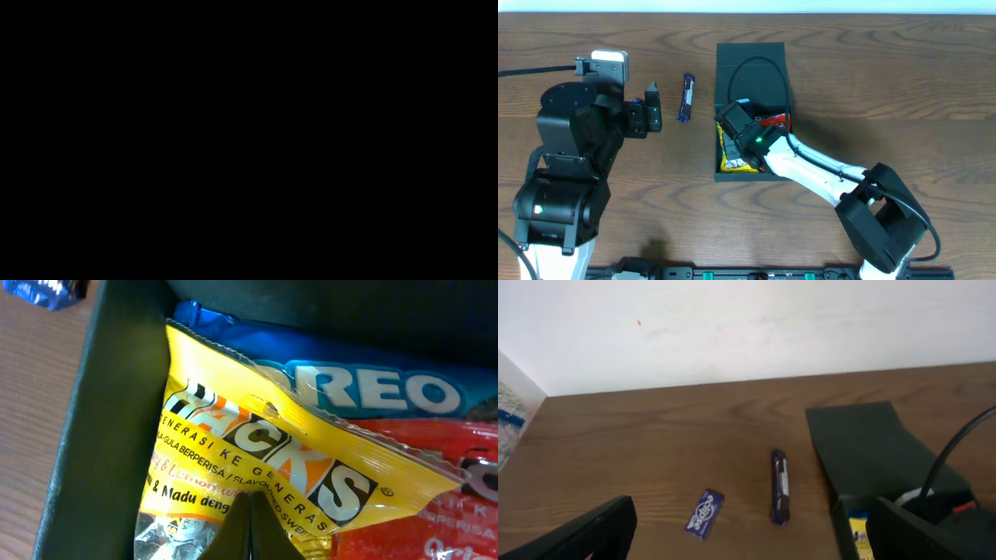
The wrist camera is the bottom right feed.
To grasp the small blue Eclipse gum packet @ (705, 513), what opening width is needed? 3.8 cm
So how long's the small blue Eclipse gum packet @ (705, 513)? 8.1 cm
